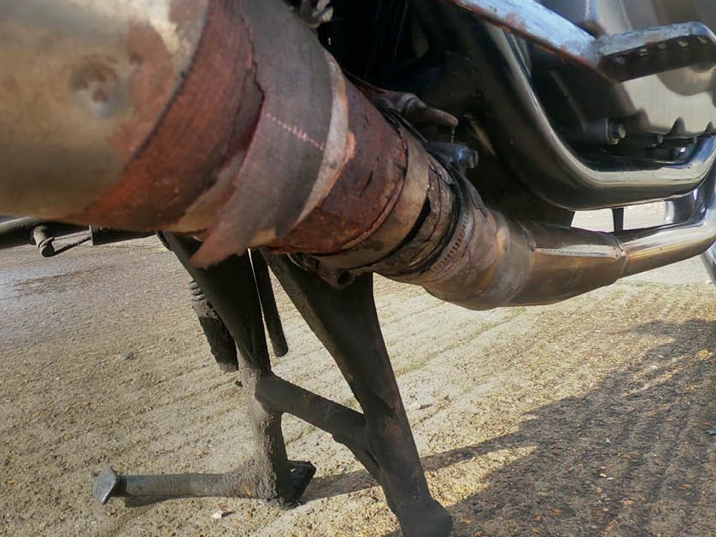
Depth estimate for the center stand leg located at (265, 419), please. 60.5 cm or so.
